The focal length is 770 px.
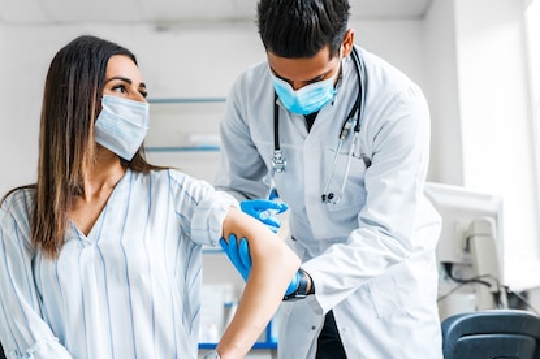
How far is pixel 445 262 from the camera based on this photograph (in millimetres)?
2796

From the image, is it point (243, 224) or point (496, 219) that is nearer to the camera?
point (243, 224)

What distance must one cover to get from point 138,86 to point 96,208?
0.25 m

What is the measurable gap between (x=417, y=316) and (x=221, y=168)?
21.2 inches

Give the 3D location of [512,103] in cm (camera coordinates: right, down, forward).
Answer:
(120, -38, 388)

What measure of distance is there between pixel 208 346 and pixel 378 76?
126 centimetres

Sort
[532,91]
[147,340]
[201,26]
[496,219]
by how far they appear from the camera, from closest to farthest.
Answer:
[147,340] → [496,219] → [532,91] → [201,26]

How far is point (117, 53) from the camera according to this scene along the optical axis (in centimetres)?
139

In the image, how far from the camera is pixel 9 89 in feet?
15.2

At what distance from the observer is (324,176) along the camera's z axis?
1.54 m

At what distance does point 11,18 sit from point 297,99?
3625 mm

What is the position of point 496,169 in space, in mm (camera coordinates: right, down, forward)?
(1103, -47, 3815)

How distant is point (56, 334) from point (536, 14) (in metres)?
3.27

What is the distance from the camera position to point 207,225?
1.24 metres

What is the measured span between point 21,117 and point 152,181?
11.6 feet

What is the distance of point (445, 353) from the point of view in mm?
1740

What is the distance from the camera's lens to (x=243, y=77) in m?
1.64

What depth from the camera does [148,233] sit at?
1.25 m

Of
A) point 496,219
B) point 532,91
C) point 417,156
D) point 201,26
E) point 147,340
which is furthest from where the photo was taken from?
point 201,26

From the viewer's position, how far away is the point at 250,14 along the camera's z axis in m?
4.64

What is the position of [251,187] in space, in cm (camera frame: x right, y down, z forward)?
(-4, 2, 169)

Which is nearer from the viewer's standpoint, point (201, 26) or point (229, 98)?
point (229, 98)

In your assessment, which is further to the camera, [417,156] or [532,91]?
[532,91]
